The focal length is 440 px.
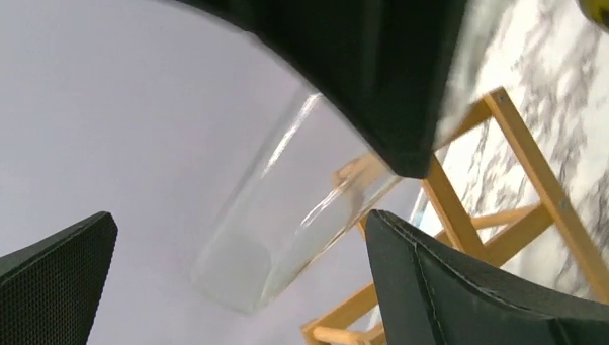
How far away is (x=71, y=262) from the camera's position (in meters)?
0.108

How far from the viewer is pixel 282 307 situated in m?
0.749

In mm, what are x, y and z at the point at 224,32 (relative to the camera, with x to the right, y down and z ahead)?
(-126, -217, 669)

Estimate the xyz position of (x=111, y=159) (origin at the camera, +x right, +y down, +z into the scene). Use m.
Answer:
(-0.292, -0.020, 0.637)

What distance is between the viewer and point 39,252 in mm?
97

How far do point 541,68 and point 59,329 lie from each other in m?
0.631

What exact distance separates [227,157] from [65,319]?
1.950 feet

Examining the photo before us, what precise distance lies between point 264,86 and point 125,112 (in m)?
0.219

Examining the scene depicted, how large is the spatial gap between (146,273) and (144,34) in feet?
1.209

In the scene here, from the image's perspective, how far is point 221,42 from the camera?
669mm

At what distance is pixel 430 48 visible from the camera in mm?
129

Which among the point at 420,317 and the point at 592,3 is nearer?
the point at 420,317

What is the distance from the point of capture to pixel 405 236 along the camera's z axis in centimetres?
12.1

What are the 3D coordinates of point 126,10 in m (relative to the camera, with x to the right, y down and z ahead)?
(-0.263, -0.239, 0.619)

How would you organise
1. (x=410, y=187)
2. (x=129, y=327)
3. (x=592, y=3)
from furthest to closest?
(x=410, y=187) → (x=129, y=327) → (x=592, y=3)

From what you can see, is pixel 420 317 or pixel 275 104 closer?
pixel 420 317

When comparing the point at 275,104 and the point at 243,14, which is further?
the point at 275,104

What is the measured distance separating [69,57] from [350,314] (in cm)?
52.0

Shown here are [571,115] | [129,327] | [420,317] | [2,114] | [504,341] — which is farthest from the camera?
[129,327]

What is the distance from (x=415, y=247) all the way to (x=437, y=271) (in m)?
0.015

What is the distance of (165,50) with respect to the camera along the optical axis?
0.643m

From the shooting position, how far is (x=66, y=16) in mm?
595

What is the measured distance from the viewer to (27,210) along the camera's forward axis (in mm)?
609
